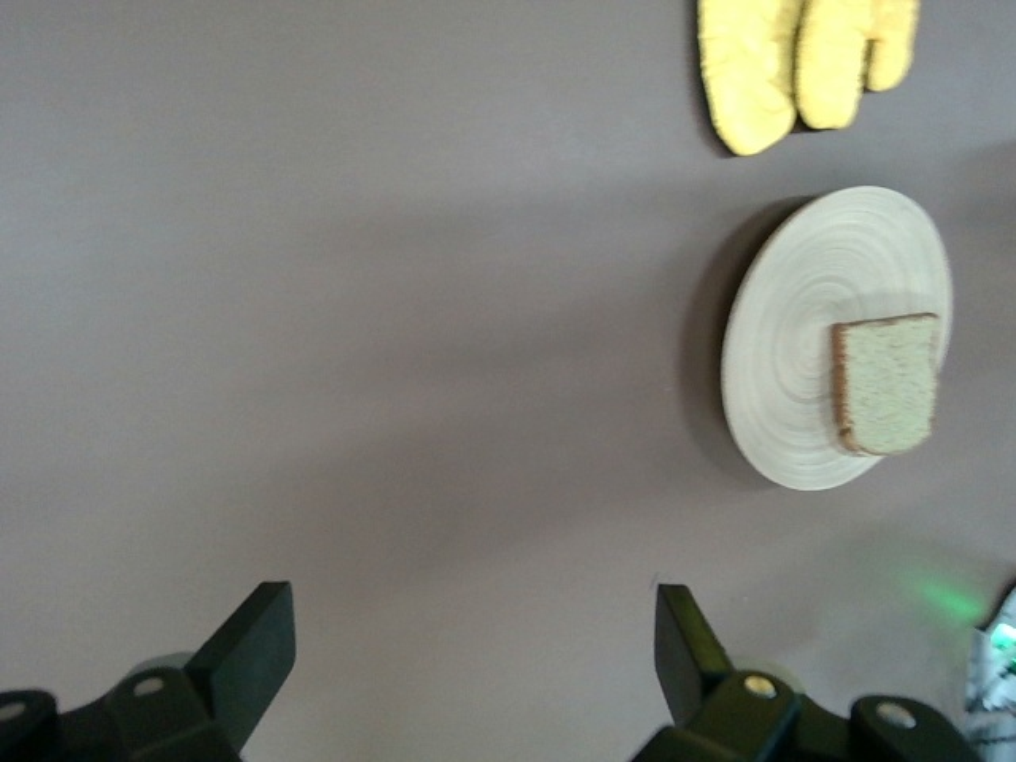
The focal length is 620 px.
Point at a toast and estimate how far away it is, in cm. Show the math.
Position in the image: (885, 384)
Edge pixels: (882, 319), (887, 454)
Span in the image = sqrt((887 - 882)^2 + (454 - 319)^2) = 135 px
Physical span: about 14.1 cm
Distance from the camera = focal length * physical span / span in the image = 620 * 14.1 / 135 = 64.8 cm
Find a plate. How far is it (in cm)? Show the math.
Position in the image: (796, 348)
Edge pixels: (752, 463), (915, 203)
Span in the image = sqrt((915 - 752)^2 + (463 - 203)^2) = 307 px
Physical span: about 29.7 cm
Distance from the camera = focal length * physical span / span in the image = 620 * 29.7 / 307 = 60.0 cm
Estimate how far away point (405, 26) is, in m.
0.417
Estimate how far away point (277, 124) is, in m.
0.399
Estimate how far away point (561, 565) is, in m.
0.576
